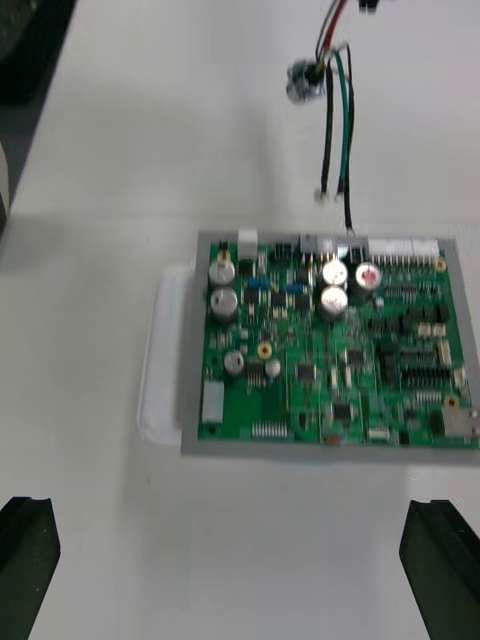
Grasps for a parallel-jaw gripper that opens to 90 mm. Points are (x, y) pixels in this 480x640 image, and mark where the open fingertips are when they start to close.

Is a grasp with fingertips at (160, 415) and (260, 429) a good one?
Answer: No

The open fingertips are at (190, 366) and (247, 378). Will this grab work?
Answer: No

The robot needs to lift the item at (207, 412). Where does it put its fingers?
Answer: [[185, 400], [241, 403]]

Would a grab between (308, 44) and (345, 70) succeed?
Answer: Yes

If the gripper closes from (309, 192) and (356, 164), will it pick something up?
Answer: No

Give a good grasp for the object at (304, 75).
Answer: [[295, 60], [349, 91]]

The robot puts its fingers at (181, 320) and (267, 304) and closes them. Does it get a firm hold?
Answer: Yes

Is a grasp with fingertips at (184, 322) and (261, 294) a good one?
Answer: Yes

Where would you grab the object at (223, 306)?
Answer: [[194, 312], [253, 306]]

